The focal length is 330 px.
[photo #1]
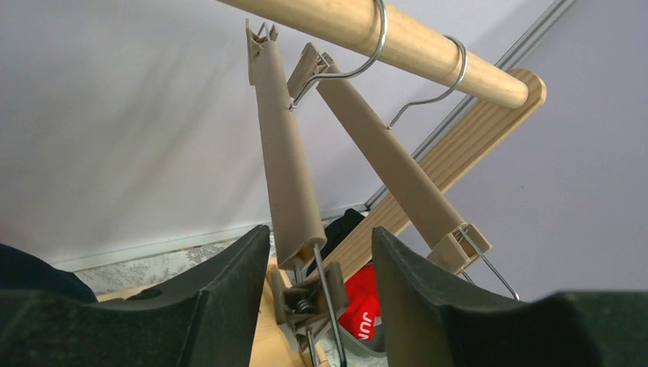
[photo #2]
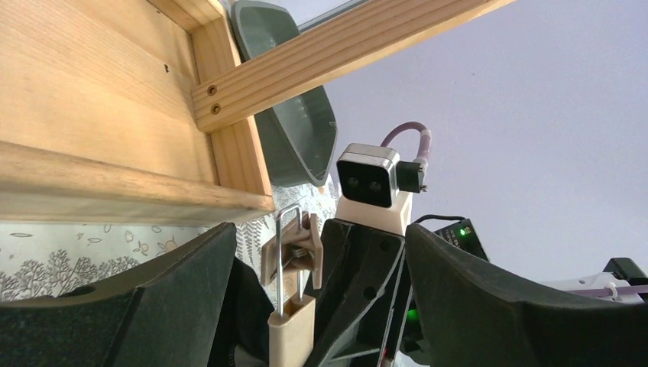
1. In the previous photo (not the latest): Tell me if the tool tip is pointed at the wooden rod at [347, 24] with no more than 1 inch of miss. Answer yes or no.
no
